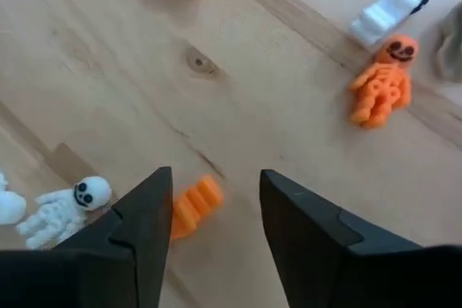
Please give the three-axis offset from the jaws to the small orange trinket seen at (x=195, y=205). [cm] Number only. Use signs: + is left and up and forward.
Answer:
(+0.9, -0.8, +0.1)
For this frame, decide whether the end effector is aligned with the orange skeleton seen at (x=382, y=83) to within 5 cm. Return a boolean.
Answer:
False
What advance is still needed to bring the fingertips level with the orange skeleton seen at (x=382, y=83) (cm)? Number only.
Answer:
1.3
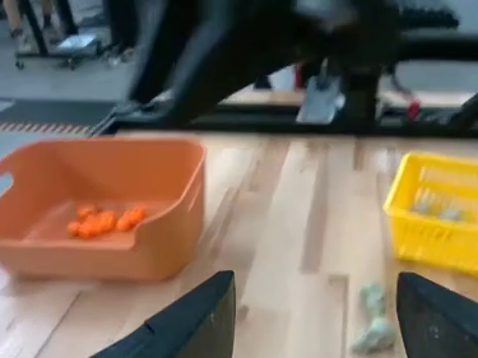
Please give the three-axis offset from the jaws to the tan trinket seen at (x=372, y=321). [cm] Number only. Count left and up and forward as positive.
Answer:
(-5.8, -12.1, +16.4)
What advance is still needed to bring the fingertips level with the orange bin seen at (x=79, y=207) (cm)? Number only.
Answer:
33.6
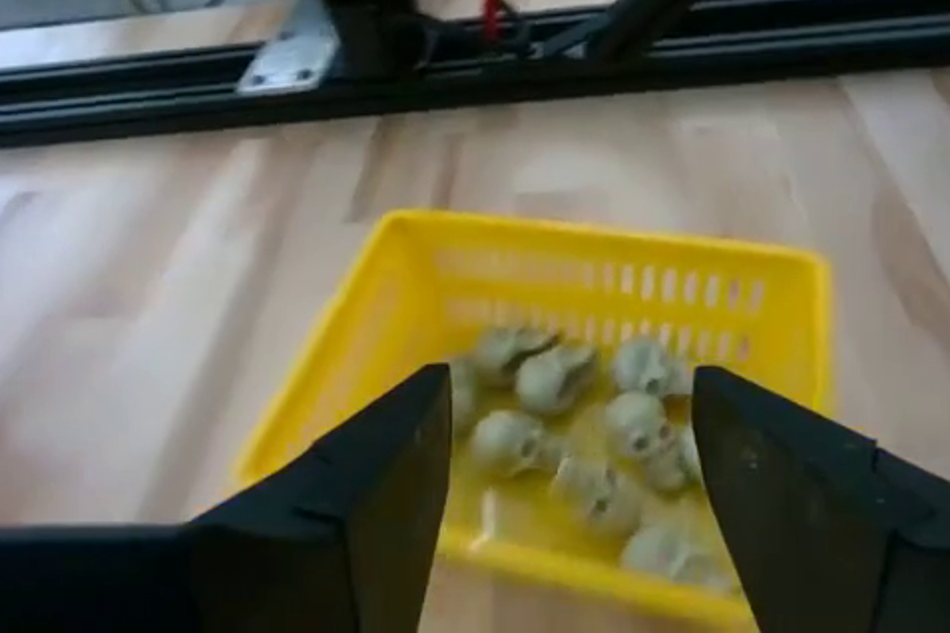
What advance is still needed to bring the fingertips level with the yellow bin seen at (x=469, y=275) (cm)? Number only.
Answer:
13.4
